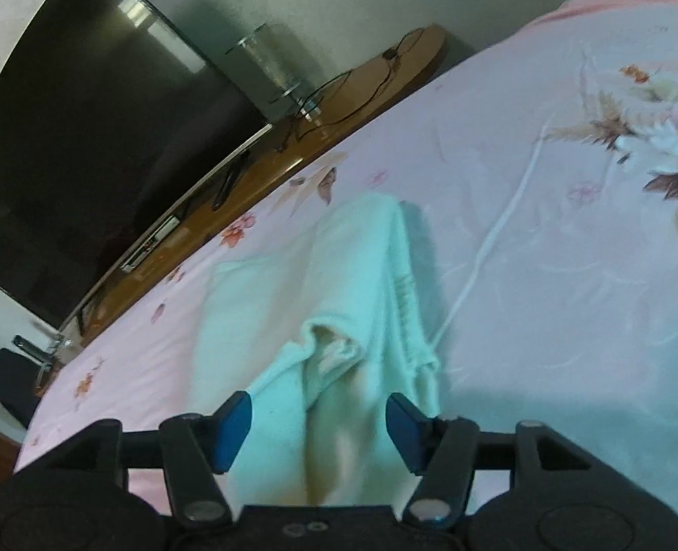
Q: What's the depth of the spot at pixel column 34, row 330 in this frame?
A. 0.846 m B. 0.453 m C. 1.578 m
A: C
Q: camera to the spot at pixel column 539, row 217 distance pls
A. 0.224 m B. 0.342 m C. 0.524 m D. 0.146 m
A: A
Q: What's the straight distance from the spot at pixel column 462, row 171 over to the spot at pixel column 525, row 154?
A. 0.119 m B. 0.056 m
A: B
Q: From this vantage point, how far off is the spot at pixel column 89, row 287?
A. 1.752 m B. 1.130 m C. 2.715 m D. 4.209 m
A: B
